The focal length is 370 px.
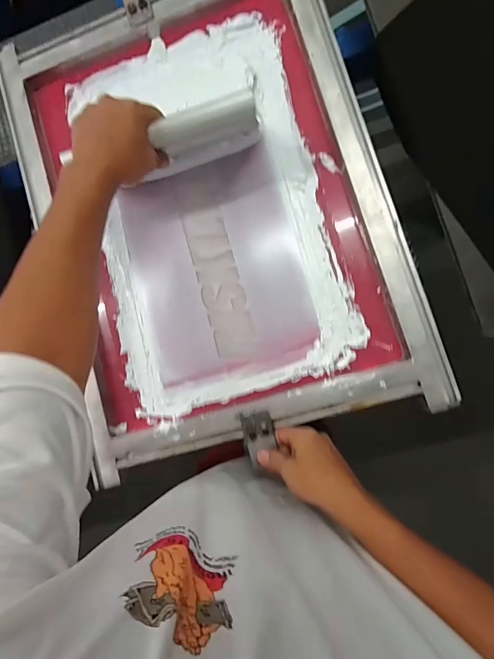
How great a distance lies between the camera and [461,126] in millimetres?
516

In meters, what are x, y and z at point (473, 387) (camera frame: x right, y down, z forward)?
(0.913, 0.239, 1.563)

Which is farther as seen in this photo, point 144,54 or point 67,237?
point 144,54

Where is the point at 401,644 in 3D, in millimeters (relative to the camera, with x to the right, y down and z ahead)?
(103, 213, 252)

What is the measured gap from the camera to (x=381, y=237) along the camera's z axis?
1.565 ft

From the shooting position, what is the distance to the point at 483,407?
1534 millimetres

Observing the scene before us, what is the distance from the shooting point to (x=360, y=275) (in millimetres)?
500

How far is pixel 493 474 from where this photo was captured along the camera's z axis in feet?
4.852

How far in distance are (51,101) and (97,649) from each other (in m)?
0.678

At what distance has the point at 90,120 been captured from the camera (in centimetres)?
37.3

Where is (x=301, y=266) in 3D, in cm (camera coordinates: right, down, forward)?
(7.1, -8.4, 50.8)

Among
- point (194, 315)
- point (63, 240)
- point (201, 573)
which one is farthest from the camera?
point (194, 315)

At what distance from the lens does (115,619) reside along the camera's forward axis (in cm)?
17.9

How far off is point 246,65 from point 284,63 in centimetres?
5.3

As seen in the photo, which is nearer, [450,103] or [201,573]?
[201,573]

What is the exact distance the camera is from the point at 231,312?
1.711 feet

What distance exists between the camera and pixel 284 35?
52.9cm

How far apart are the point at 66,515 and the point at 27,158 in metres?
0.538

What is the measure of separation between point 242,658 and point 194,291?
0.416 m

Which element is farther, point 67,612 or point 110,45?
point 110,45

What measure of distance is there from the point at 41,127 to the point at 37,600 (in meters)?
0.628

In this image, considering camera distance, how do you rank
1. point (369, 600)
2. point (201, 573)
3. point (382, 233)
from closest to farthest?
1. point (201, 573)
2. point (369, 600)
3. point (382, 233)

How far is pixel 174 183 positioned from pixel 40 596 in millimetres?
503
